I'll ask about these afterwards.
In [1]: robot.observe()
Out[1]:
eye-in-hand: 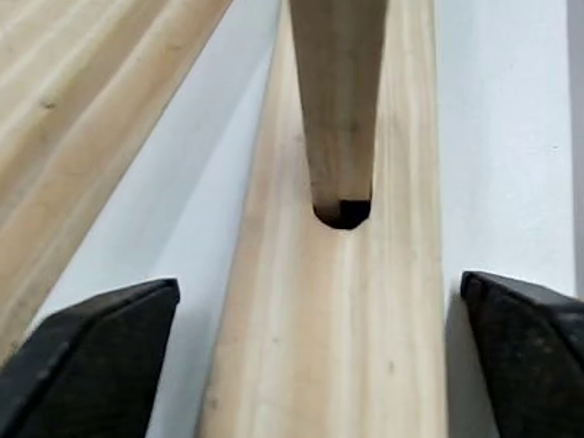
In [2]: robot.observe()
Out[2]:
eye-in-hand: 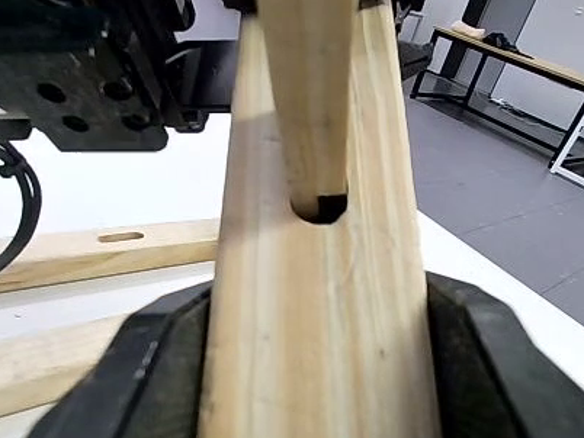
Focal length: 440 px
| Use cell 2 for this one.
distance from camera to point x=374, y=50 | 11.3 centimeters |
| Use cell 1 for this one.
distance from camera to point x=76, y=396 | 6.6 centimeters |
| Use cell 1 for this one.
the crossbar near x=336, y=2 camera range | 5.1 centimeters |
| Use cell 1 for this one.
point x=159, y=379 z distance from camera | 9.4 centimeters |
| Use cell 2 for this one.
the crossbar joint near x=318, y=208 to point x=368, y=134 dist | 2.4 centimeters |
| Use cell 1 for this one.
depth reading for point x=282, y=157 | 9.7 centimeters |
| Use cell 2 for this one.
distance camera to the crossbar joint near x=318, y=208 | 8.8 centimeters |
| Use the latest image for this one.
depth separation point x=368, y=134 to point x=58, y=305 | 18.8 centimeters |
